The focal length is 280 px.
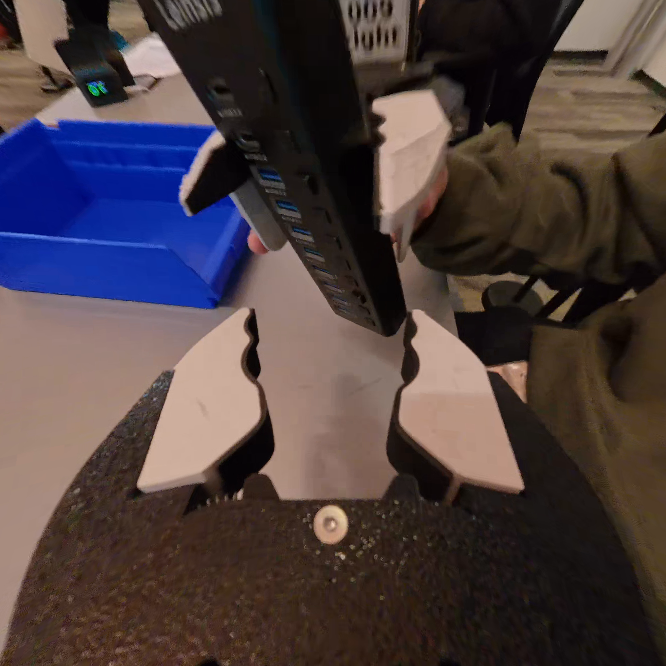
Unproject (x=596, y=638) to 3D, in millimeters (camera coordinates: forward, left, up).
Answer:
(40, -37, -43)

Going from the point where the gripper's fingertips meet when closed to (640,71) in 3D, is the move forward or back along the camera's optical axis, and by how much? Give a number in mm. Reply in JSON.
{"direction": "forward", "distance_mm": 2338}

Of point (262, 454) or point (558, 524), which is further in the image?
point (262, 454)

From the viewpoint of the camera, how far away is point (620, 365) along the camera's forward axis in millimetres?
244

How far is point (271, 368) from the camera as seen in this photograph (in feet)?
0.924

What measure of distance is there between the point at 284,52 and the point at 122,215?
0.470 m

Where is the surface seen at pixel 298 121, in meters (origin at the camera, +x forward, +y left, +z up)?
(0.075, 0.009, 0.057)

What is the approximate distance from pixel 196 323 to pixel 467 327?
1.095ft

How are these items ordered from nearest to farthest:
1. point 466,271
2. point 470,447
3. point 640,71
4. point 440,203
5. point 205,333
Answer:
point 470,447 < point 440,203 < point 466,271 < point 205,333 < point 640,71

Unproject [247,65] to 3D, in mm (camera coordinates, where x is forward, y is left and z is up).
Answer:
(69, 21, 67)

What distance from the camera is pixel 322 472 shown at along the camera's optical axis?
0.231 meters

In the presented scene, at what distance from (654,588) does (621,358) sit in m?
0.166

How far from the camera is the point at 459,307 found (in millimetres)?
1214

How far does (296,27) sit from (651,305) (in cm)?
32.9

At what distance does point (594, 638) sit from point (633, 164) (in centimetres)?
37.8

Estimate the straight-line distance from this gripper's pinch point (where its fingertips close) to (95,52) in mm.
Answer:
835

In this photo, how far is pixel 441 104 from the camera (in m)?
0.109

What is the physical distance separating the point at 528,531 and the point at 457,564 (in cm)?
1.8

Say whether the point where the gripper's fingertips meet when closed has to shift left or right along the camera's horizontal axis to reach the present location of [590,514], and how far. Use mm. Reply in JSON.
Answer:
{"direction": "right", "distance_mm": 50}

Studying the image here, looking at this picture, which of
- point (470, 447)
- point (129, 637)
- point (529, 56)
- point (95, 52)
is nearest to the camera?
point (129, 637)

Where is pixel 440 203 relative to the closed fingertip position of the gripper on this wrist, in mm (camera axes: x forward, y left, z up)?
(64, -80, 85)

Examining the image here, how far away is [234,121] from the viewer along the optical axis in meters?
0.090

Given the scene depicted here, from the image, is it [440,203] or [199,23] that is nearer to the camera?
[199,23]

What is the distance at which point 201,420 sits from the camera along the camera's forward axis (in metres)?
0.072

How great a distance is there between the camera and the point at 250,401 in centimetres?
7.7

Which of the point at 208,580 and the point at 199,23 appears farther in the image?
the point at 199,23

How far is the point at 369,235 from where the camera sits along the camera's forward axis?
0.355ft
